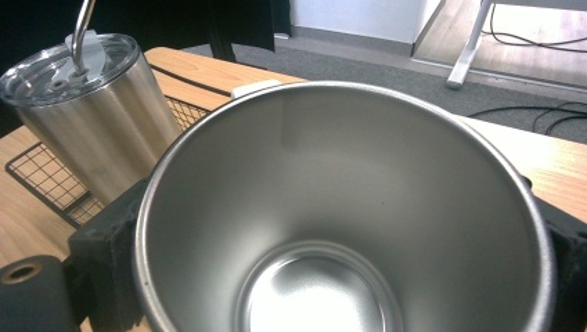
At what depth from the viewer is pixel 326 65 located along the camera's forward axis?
5.767ft

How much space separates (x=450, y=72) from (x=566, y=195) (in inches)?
59.97

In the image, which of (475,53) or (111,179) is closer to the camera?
(111,179)

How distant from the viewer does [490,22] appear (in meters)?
1.900

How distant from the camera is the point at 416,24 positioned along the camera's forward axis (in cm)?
159.3

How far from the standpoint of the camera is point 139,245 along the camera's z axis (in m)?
0.060

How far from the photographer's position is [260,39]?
1.411 meters

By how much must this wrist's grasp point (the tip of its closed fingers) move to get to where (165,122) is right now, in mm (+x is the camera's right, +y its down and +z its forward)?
(-108, -40, 121)

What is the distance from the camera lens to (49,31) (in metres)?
0.737

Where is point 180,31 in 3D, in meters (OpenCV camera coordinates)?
(-0.482, -0.578, 1.286)

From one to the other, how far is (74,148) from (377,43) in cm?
181.6

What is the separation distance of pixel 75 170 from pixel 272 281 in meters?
0.189

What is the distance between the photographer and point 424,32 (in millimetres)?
1783

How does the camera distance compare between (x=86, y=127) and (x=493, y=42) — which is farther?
(x=493, y=42)

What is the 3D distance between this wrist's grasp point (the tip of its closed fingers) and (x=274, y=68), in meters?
1.790

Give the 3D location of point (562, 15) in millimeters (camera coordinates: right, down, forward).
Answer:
(1670, -928, 1858)

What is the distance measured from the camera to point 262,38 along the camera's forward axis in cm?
140.6

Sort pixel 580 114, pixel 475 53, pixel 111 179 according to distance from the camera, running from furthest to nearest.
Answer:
1. pixel 475 53
2. pixel 580 114
3. pixel 111 179

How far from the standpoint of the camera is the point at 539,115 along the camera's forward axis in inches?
53.91

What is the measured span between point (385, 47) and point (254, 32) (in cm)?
79.5

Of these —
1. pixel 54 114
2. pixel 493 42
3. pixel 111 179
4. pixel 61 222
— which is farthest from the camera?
pixel 493 42

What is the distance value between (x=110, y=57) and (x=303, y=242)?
180mm

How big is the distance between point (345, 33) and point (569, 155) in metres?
1.697

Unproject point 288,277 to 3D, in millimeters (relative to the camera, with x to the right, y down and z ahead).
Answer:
(-2, 41, 110)

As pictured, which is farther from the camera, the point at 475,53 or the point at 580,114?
the point at 475,53

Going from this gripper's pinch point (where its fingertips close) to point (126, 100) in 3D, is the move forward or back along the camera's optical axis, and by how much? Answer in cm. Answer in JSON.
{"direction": "forward", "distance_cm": 8.3}

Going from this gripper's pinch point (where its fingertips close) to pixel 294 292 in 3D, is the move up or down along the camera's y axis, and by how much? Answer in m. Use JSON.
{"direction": "down", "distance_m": 0.038}
